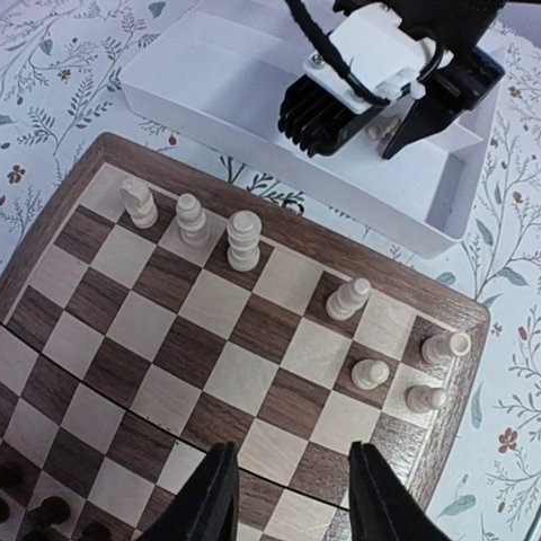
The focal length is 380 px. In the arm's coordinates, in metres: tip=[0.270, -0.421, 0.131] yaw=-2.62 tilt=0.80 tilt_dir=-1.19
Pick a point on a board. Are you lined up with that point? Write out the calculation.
Board: at (124, 354)
Going straight down, the gripper lands at: (268, 429)
Offset right in the picture ≈ -0.078 m
Offset up in the picture ≈ 0.037 m
Picture right, in the arm's axes = (cos(yaw), sin(yaw)) = (cos(-2.62), sin(-2.62)) = (-0.867, -0.498)
Picture up, in the arm's axes = (-sin(yaw), cos(yaw)) = (0.498, -0.867)
Move = offset right × picture right + offset up × picture up = -0.078 × (-0.867, -0.498) + 0.037 × (0.498, -0.867) = (0.086, 0.007) m
Goal = tip + move = (0.270, -0.421) + (0.086, 0.007) = (0.356, -0.414) m
Distance to move = √(0.086² + 0.007²) = 0.086 m
Lined up (within 0.02 m)? 0.086 ≥ 0.02, so no
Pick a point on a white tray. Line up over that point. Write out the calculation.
White tray: at (212, 79)
Going straight down, the gripper lands at: (268, 429)
Offset right in the picture ≈ -0.050 m
Offset up in the picture ≈ 0.256 m
Picture right, in the arm's axes = (cos(yaw), sin(yaw)) = (cos(-2.62), sin(-2.62)) = (-0.867, -0.498)
Picture up, in the arm's axes = (-sin(yaw), cos(yaw)) = (0.498, -0.867)
Move = offset right × picture right + offset up × picture up = -0.050 × (-0.867, -0.498) + 0.256 × (0.498, -0.867) = (0.171, -0.197) m
Goal = tip + move = (0.270, -0.421) + (0.171, -0.197) = (0.441, -0.618) m
Distance to move = √(0.171² + (-0.197)²) = 0.261 m
Already lined up (within 0.02 m)? 0.261 ≥ 0.02, so no
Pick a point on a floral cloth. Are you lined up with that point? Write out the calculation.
Floral cloth: at (24, 100)
Going straight down, the gripper lands at: (268, 429)
Offset right in the picture ≈ -0.223 m
Offset up in the picture ≈ 0.244 m
Picture right, in the arm's axes = (cos(yaw), sin(yaw)) = (cos(-2.62), sin(-2.62)) = (-0.867, -0.498)
Picture up, in the arm's axes = (-sin(yaw), cos(yaw)) = (0.498, -0.867)
Move = offset right × picture right + offset up × picture up = -0.223 × (-0.867, -0.498) + 0.244 × (0.498, -0.867) = (0.315, -0.100) m
Goal = tip + move = (0.270, -0.421) + (0.315, -0.100) = (0.585, -0.521) m
Distance to move = √(0.315² + (-0.100)²) = 0.330 m
Lined up (within 0.02 m)? 0.330 ≥ 0.02, so no
